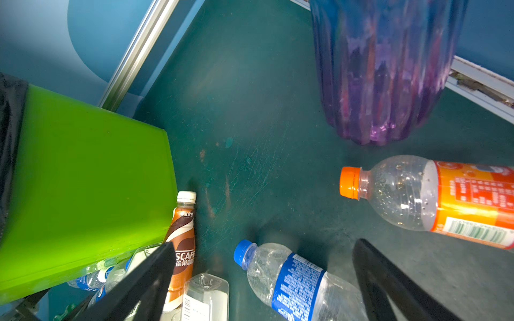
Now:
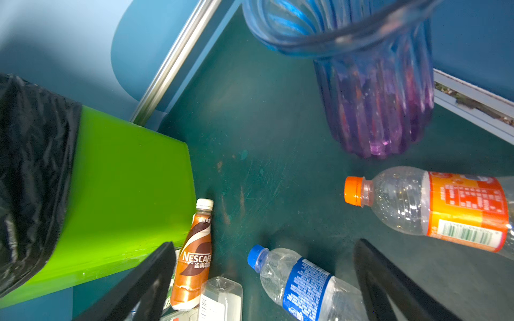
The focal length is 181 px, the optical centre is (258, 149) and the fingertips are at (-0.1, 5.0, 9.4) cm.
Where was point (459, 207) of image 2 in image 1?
[471, 203]
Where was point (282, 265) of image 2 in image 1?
[271, 262]
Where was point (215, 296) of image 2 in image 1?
[199, 296]
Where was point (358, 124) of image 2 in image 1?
[362, 105]
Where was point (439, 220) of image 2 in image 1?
[447, 217]
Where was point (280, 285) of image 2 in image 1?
[269, 285]
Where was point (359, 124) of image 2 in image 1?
[363, 106]
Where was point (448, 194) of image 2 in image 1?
[458, 189]
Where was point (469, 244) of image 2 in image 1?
[476, 241]
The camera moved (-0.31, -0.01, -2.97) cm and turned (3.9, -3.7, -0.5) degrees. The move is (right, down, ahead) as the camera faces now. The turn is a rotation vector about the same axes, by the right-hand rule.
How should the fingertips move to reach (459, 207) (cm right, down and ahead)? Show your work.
Match in image 1: (471, 203)
Lens distortion: small
Corrected for the turn = (471, 203) rotated by (-3.9, 3.7, 0.5) degrees = (507, 224)
Shift in x = 507 - 459 = 48 px
Pixels from centre = 507 - 258 = 249 px
Depth = (focal length * move right - pixels from centre * move ahead) / shift = (181 * (-0.31) - 249 * (-2.97)) / 48 = (-56.11 - (-739.53)) / 48 = 683.42 / 48 = 14.2 cm
Right of the camera ≈ 15.9 cm
Down from the camera ≈ 4.3 cm
From the fingertips = (right, down, depth) - fingertips = (15.9, 4.3, 14.2) - (-0.1, 5.0, 9.4) = (16.0, -0.7, 4.8) cm
Is that point where the fingertips would close? no
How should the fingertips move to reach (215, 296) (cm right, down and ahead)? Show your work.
Match in image 1: (199, 296)
Lens distortion: small
Corrected for the turn = (199, 296) rotated by (-3.9, 3.7, 0.5) degrees = (207, 314)
Shift in y = 314 - 296 = 18 px
Pixels from centre = 314 - 149 = 165 px
Depth = (focal length * move down - pixels from centre * move ahead) / shift = (181 * (-0.01) - 165 * (-2.97)) / 18 = (-1.81 - (-490.05)) / 18 = 488.24 / 18 = 27.1 cm
Right of the camera ≈ -6.4 cm
Down from the camera ≈ 20.8 cm
From the fingertips = (right, down, depth) - fingertips = (-6.4, 20.8, 27.1) - (-0.1, 5.0, 9.4) = (-6.3, 15.8, 17.7) cm
Is that point where the fingertips would close? no
